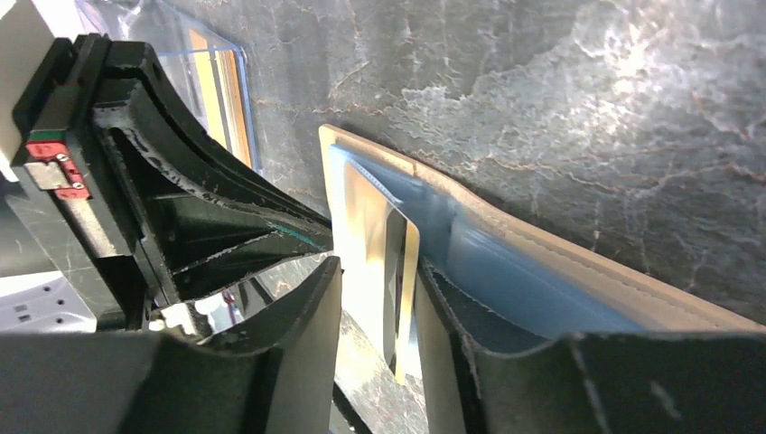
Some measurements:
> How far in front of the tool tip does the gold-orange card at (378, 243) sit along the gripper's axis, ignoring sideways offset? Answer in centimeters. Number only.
1.2
